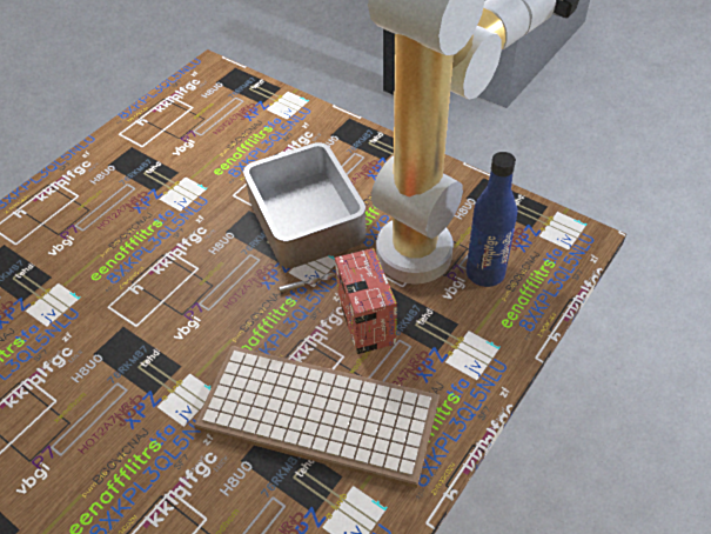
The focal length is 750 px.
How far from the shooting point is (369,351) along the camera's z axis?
1057 millimetres

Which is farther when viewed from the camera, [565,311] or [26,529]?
[565,311]

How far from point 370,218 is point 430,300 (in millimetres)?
190

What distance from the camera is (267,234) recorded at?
3.873 feet

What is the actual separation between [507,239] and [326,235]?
0.272m

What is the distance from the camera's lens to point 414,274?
3.638 feet

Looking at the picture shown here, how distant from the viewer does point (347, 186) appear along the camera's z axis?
1.180 meters

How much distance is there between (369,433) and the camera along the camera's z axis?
960 mm

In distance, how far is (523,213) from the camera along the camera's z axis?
1215mm

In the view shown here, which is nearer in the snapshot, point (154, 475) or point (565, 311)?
point (154, 475)

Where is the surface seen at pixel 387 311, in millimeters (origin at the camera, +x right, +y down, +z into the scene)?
(42, 59, 994)

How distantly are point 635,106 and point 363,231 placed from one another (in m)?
1.875

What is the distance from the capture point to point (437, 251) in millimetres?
1125

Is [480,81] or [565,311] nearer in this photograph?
[480,81]

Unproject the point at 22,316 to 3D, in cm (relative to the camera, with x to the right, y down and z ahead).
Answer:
(-50.0, 7.5, 111.6)

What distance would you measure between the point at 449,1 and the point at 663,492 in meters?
1.447

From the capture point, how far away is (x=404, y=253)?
1.116 meters

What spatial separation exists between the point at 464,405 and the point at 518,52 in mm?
1827

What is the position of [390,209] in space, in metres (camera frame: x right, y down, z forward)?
(0.050, -0.080, 1.047)

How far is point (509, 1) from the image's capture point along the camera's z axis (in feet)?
3.305

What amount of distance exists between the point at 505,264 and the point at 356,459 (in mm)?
367
